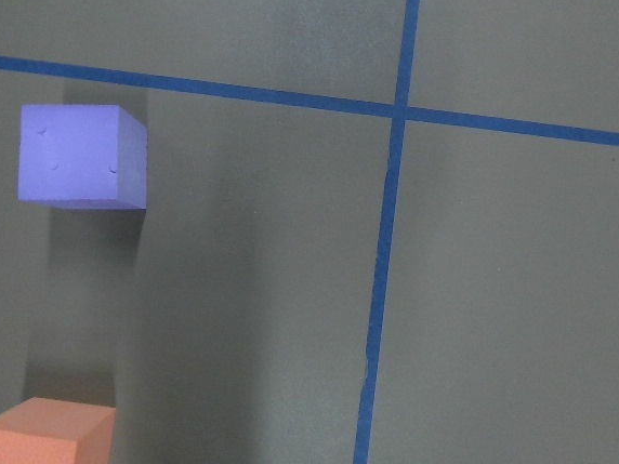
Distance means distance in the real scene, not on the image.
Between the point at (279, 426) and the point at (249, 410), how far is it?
0.025 meters
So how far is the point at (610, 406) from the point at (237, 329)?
0.282 meters
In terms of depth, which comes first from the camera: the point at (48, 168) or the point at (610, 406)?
The point at (48, 168)
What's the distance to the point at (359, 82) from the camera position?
0.376 meters
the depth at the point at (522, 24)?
0.381 meters
